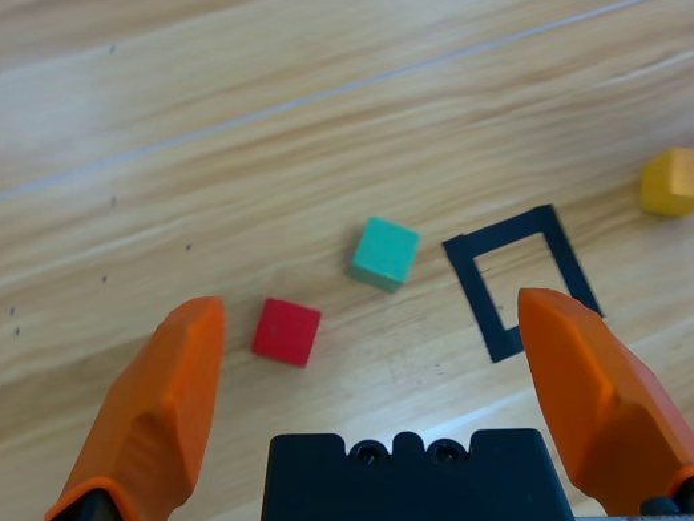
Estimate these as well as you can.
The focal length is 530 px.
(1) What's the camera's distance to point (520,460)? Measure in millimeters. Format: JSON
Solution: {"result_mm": 75}
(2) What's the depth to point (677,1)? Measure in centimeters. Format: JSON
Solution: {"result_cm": 50.0}
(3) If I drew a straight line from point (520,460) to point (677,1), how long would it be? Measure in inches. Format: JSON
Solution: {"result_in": 22.8}
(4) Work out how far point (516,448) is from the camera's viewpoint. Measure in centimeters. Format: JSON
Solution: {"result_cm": 7.7}
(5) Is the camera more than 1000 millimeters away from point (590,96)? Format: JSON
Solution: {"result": false}
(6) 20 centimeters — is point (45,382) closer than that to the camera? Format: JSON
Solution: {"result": false}
